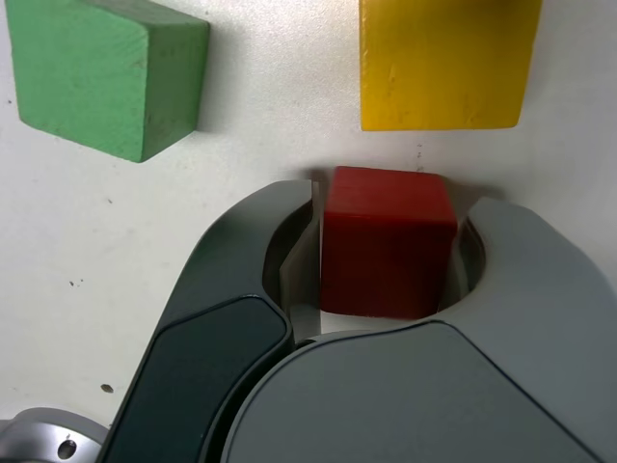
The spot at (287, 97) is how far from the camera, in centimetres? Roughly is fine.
14 centimetres or so.
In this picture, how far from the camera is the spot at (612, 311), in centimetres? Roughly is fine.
6 centimetres or so.
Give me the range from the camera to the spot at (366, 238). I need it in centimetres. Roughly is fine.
Approximately 11 centimetres.
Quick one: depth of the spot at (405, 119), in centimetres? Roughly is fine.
11 centimetres from the camera.
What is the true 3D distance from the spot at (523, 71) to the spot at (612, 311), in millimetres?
roughly 66 millimetres
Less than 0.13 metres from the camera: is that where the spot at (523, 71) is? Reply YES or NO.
YES.
